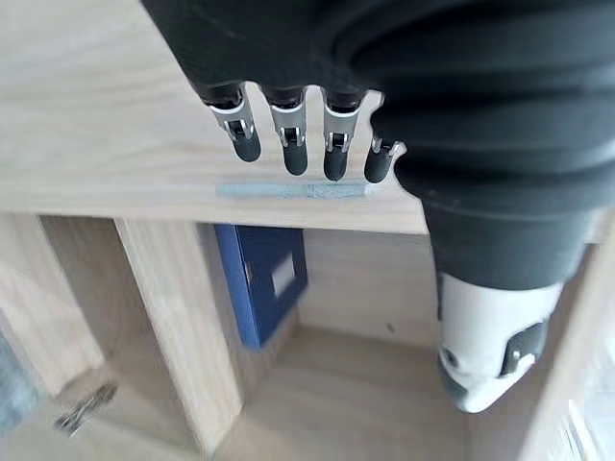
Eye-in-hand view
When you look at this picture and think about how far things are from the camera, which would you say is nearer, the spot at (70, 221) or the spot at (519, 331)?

It's the spot at (519, 331).

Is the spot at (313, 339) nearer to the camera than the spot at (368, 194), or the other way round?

The spot at (368, 194).

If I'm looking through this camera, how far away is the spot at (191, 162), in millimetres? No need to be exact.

Depth: 256 millimetres.

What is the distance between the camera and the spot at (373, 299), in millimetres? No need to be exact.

Roughly 630 millimetres.

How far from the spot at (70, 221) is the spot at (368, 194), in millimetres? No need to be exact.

I'd say 655 millimetres.

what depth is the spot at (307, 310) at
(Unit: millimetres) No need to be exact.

I'd estimate 701 millimetres.

